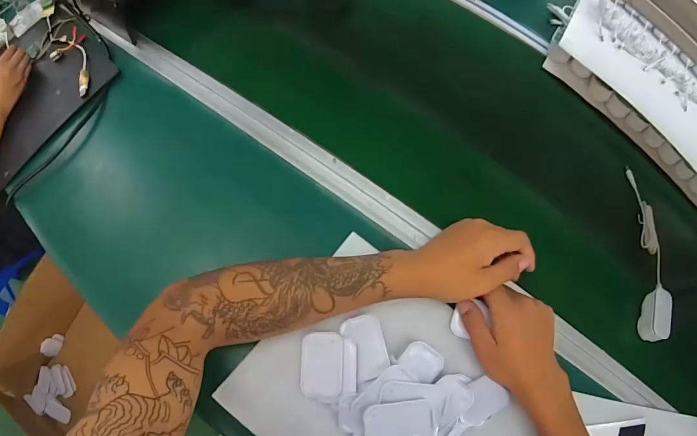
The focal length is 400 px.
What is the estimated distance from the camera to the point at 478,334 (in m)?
0.392

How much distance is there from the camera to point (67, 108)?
483mm

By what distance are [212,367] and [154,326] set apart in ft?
0.371

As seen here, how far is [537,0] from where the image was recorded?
68.8cm

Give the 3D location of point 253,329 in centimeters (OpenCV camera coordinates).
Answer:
(-9.0, 10.7, 36.3)

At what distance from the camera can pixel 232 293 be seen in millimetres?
356

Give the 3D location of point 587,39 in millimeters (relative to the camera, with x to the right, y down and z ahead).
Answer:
(451, -324, 585)

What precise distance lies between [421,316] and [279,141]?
0.886 ft

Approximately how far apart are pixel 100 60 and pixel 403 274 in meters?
0.566

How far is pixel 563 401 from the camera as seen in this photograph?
1.137ft

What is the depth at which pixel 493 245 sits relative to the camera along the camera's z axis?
0.384 m

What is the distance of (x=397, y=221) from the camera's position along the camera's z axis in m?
0.469

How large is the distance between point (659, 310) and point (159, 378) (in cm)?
61.4

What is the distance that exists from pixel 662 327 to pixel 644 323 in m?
0.031

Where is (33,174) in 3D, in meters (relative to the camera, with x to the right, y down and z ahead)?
(-0.462, -0.061, 0.446)

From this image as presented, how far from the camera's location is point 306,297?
372 mm

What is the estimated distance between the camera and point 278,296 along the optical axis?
0.365 m
